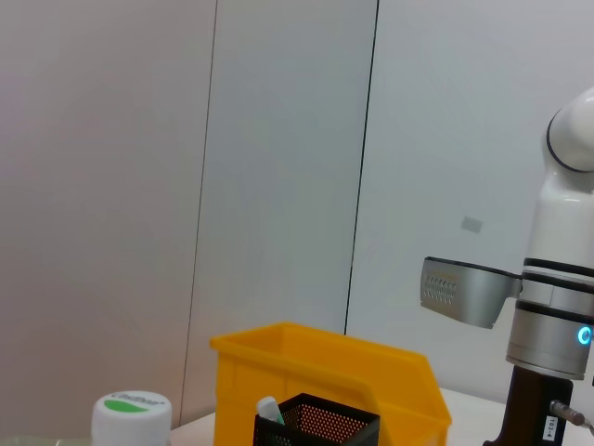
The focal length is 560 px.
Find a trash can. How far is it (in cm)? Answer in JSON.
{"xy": [316, 372], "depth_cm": 51.5}
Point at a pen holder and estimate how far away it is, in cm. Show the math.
Position in the image: (320, 423)
Opposite edges: (254, 419), (379, 419)
Size in pixels = 379 - 254 = 125 px
Physical size ≈ 9.7 cm
Depth = focal length · physical size / size in pixels = 560 · 9.7 / 125 = 43.5 cm
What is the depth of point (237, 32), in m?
0.68
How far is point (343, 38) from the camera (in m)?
0.89
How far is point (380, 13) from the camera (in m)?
0.97
